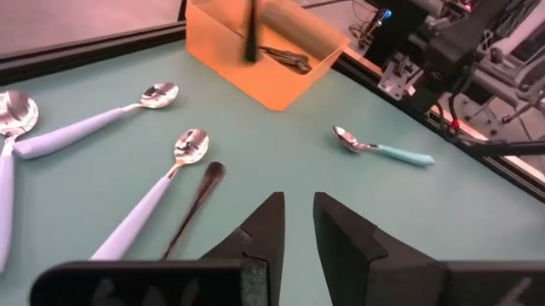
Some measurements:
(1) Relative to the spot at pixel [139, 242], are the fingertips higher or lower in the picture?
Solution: In the picture, the fingertips appear higher than the spot at pixel [139, 242].
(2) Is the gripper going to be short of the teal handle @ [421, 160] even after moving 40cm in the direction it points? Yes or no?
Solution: No
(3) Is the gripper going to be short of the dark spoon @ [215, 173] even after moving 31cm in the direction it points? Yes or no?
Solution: No
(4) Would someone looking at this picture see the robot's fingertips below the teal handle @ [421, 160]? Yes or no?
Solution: Yes.
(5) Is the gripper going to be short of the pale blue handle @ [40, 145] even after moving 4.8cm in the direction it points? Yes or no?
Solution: Yes
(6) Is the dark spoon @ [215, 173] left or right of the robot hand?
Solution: Left!
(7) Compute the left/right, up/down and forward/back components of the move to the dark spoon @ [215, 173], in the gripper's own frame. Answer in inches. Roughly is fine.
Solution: The fingertips will meet the dark spoon @ [215, 173] after a gripper-frame move of 3in to the left, 2in down and 6in forward.
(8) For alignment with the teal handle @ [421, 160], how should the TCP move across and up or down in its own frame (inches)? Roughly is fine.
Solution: The gripper should go 8in to the right and 4in down.
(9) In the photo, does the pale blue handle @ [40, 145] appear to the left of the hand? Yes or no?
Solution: Yes
